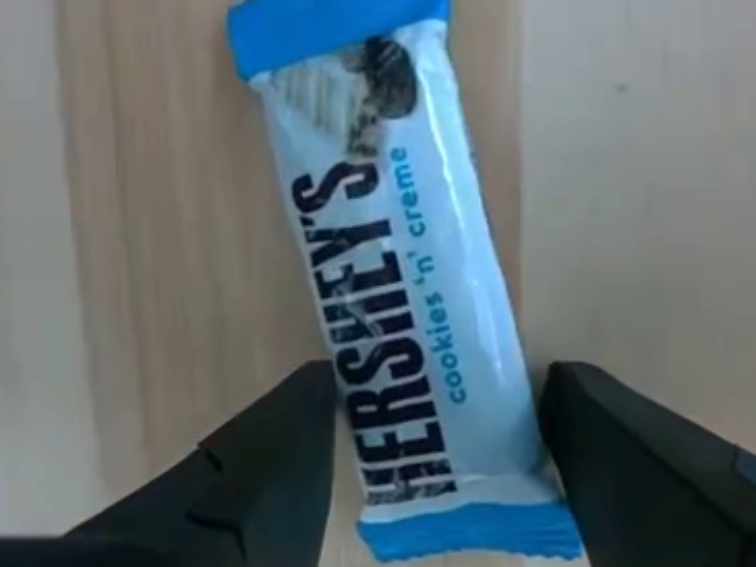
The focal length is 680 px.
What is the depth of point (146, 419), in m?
0.116
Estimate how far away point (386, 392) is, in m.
0.099
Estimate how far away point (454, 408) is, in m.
0.098
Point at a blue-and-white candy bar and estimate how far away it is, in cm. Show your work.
Pixel: (392, 228)
Opposite edges: (315, 296), (494, 252)
Apparent size = sqrt((494 - 315)^2 + (296 - 252)^2) = 184 px
True size ≈ 2.7 cm
Distance from the camera = focal length * true size / apparent size = 680 * 2.7 / 184 = 10.0 cm
